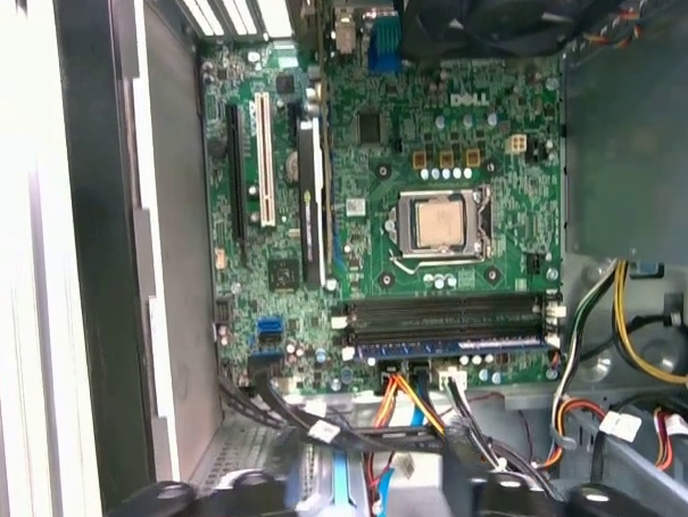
(1) Estimate the camera's range to the blue strip seen at x=345, y=494. Roughly is fine. Reply in plain English.
Solution: The range from the camera to the blue strip seen at x=345, y=494 is 23 centimeters.
(2) Estimate depth: the spot at x=562, y=293. Roughly is fine. Reply in plain English.
Solution: The spot at x=562, y=293 appears at a camera distance of 31 centimeters.
(3) How far is the spot at x=81, y=360 from me, looking through this camera? Roughly is fine. Reply in plain English.
Solution: Measured from the camera, the spot at x=81, y=360 is 33 centimeters away.
(4) Which object has the greater depth, the spot at x=500, y=82 or the spot at x=126, y=424? Reply in plain English.
Solution: In this photo, of the spot at x=500, y=82 and the spot at x=126, y=424, the more distant one is the spot at x=500, y=82.
(5) Which one is closer up, the spot at x=544, y=55 or the spot at x=646, y=387? Reply in plain English.
Solution: In the depth comparison of the spot at x=544, y=55 and the spot at x=646, y=387, the closer one is the spot at x=544, y=55.
(6) Not the pixel distance, the real one: how far is the blue strip seen at x=345, y=494 from the spot at x=126, y=424? Roughly is fine. Reply in plain English.
Solution: Taking depth into account, the blue strip seen at x=345, y=494 and the spot at x=126, y=424 are 12 centimeters apart.
(7) distance camera the spot at x=515, y=116
Roughly is fine. Reply in plain English.
Solution: Along the camera's viewing axis, the spot at x=515, y=116 is 31 centimeters out.
(8) In the actual world, the spot at x=544, y=55 is how far from the spot at x=562, y=293? Roughly is fine. Reply in plain English.
Solution: Measured in 3D, the distance from the spot at x=544, y=55 to the spot at x=562, y=293 is 16 centimeters.
